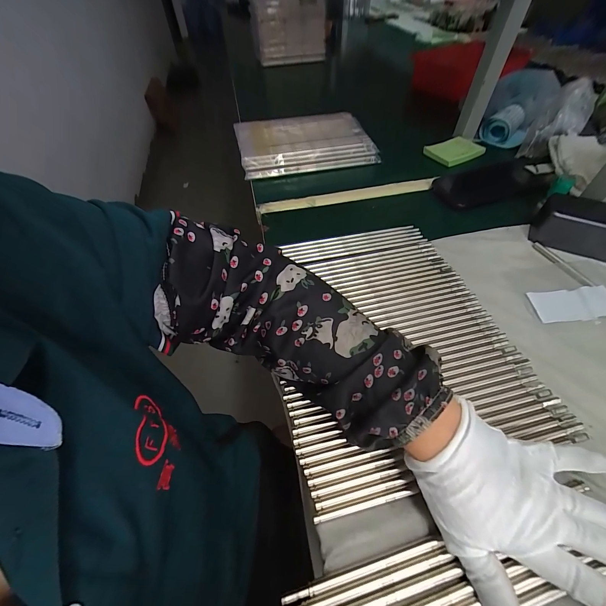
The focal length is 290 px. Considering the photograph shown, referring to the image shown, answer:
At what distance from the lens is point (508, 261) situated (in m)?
0.37

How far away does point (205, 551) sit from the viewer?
26.6cm

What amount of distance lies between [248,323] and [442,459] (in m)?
0.16

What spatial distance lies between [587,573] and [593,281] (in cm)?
31.1

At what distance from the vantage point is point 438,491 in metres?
0.19

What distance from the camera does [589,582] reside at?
0.18 m

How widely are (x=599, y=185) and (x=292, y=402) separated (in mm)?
481

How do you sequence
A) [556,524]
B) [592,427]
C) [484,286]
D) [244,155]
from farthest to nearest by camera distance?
[244,155], [484,286], [592,427], [556,524]

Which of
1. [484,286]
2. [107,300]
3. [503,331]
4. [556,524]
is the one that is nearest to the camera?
[107,300]

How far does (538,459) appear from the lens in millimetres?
207

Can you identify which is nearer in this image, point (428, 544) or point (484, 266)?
point (428, 544)

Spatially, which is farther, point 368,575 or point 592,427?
point 592,427

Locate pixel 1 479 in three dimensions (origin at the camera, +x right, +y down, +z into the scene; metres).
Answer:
(-0.127, 0.075, 0.121)

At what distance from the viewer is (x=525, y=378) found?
27.6cm

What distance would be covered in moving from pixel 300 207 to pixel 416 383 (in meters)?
0.37

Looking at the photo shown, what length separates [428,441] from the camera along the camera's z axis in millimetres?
185

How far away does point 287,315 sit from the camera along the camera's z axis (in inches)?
8.21

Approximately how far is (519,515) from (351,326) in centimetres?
16.3

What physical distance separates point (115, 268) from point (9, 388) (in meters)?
0.07

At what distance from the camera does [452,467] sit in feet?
0.59

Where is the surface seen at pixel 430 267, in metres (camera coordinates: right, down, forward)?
(0.164, -0.046, 0.370)

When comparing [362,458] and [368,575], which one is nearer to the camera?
[368,575]

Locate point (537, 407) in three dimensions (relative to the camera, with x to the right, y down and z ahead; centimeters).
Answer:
(21.2, 9.4, 25.9)
